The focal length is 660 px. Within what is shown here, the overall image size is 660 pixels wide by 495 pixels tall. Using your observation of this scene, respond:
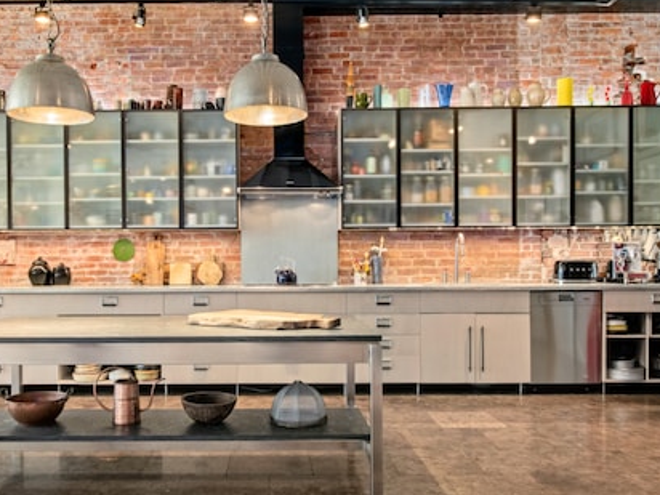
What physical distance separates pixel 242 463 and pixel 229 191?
3.21 metres

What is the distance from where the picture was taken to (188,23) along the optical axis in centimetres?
693

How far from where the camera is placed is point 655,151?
22.2ft

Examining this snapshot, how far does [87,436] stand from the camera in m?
3.36

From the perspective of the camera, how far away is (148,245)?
674 centimetres

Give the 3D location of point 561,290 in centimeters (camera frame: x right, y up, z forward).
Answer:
(216, -41, 626)

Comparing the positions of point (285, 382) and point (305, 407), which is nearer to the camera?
point (305, 407)

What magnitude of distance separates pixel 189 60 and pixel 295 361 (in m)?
4.66

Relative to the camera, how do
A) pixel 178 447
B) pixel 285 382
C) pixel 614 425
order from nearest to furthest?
pixel 178 447 → pixel 614 425 → pixel 285 382

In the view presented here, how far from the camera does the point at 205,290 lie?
6068 millimetres

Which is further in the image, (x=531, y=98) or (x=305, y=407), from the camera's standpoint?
(x=531, y=98)

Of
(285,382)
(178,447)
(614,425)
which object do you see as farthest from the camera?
(285,382)

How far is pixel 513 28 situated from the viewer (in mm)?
7100

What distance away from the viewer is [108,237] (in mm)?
6826

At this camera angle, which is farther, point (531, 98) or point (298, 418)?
point (531, 98)

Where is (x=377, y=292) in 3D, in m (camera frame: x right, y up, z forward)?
(0.44, -0.42, 6.17)

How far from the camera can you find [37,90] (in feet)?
10.5

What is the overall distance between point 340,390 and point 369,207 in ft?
6.02

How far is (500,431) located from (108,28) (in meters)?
5.52

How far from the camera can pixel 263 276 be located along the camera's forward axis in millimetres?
6735

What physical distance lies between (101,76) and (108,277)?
2136mm

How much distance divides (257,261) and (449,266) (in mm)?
2016

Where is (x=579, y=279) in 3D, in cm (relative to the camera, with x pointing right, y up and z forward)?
(245, -32, 661)
